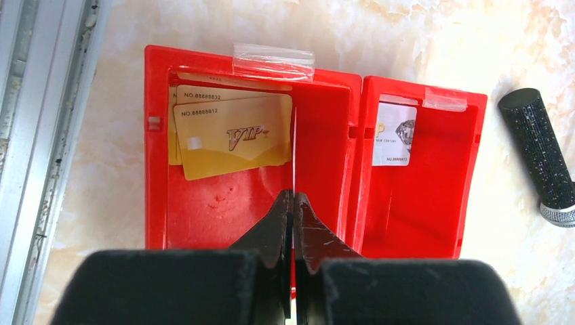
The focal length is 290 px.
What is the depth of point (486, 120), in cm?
35.1
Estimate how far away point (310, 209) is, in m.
0.12
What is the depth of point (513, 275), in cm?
44.6
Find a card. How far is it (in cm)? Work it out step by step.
Location: (234, 139)
Opposite edges: (179, 143), (289, 132)
Span in the image = √((289 − 179)² + (143 − 132)²) = 111 px
Real span ≈ 8.4 cm
Depth = focal length × real span / span in the image = 290 × 8.4 / 111 = 21.9 cm
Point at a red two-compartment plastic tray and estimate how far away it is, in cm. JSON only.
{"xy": [392, 208], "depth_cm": 30.5}
